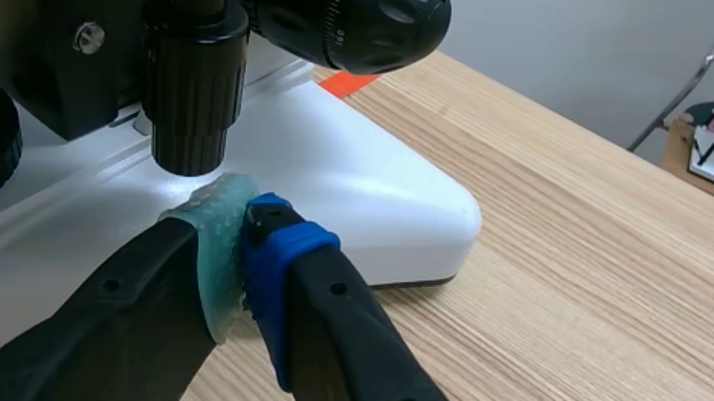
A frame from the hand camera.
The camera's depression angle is 42°.
